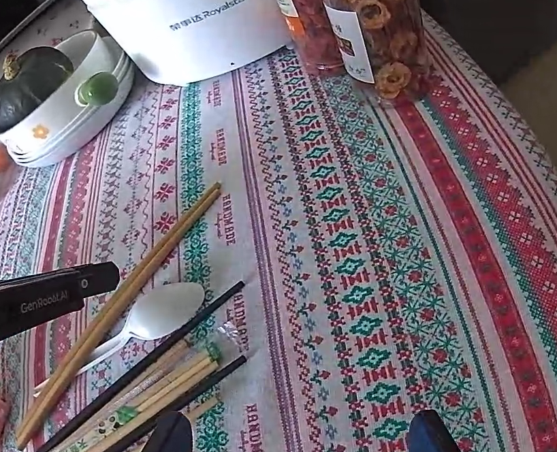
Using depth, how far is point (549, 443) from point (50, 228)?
40 cm
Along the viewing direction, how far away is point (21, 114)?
35 cm
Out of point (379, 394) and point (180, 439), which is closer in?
point (180, 439)
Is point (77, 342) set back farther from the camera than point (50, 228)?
no
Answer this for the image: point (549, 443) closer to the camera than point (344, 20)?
yes
